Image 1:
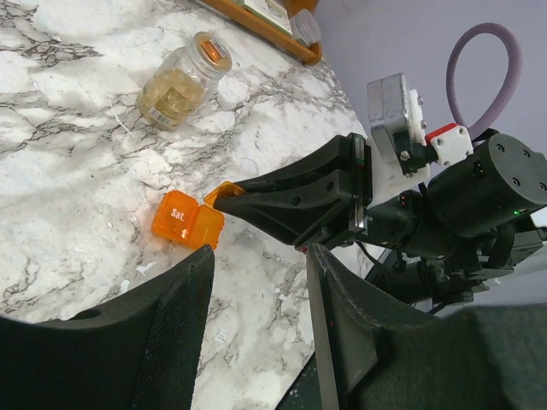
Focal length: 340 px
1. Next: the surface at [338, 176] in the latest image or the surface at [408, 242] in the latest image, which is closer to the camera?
surface at [338, 176] in the latest image
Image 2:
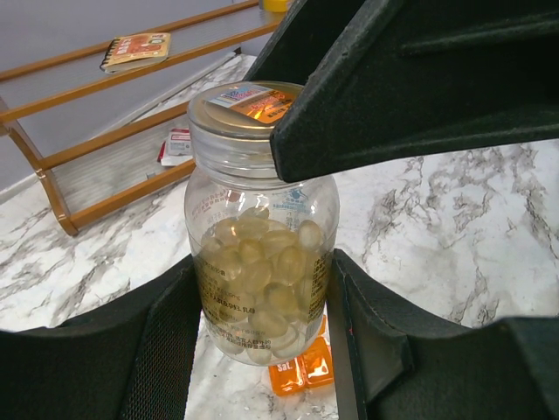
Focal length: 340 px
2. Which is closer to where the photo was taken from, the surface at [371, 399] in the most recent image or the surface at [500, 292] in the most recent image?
surface at [371, 399] in the most recent image
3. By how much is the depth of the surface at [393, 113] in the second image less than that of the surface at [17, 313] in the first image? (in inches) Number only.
5.0
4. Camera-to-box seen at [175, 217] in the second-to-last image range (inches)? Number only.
11.1
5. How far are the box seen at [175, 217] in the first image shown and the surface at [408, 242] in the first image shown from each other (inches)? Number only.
7.7
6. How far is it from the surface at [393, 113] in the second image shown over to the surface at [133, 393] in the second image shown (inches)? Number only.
3.2
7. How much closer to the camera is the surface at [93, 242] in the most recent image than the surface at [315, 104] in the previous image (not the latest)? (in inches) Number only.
7.0
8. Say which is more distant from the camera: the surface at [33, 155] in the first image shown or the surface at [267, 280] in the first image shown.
surface at [267, 280] in the first image shown
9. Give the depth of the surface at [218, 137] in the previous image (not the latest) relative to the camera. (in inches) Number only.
15.4
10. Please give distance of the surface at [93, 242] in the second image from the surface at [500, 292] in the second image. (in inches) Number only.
19.1
